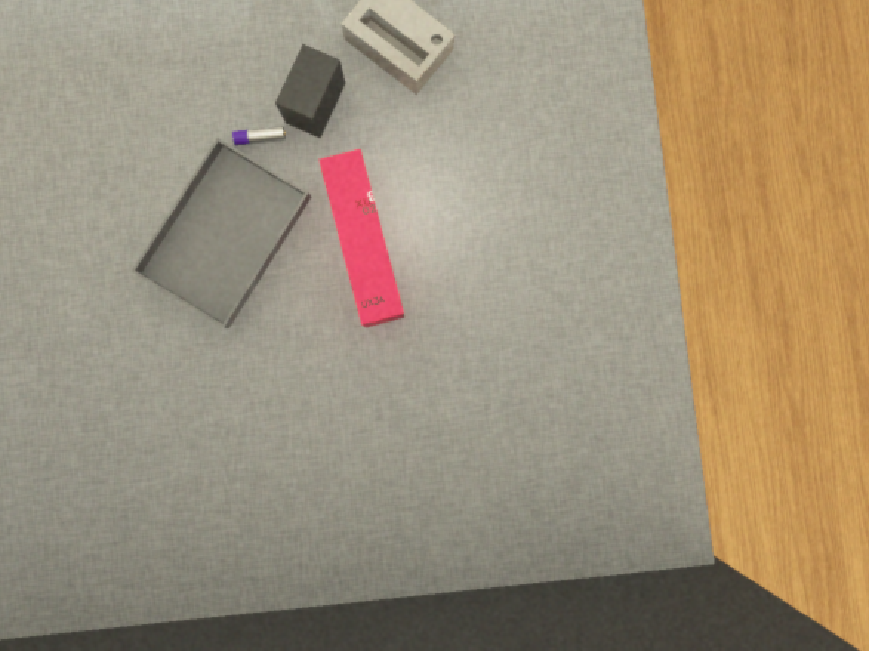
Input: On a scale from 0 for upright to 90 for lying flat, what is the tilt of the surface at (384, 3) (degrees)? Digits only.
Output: 90
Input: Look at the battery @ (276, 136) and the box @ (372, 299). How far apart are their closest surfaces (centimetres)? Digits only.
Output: 5.4
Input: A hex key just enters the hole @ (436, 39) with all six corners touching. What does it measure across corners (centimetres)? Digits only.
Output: 1.2
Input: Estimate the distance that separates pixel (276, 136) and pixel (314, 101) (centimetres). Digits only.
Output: 6.8
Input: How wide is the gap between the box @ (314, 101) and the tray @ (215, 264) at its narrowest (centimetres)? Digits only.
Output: 5.1
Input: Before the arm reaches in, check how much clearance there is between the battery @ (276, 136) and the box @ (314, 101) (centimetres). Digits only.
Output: 0.5
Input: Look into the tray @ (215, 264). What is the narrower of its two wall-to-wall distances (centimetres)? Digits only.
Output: 9.9
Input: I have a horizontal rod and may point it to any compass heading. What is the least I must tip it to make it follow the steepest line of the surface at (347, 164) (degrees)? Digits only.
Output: 0
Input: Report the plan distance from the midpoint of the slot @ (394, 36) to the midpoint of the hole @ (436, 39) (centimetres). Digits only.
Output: 4.1
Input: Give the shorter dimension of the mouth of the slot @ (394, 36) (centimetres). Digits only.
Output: 1.6
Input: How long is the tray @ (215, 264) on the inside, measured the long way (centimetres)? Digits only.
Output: 14.9
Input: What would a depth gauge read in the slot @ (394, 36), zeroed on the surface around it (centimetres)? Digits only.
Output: 2.6
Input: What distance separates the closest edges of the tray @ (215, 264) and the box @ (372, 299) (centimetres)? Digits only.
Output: 1.9
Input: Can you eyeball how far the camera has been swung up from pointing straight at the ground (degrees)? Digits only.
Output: 3
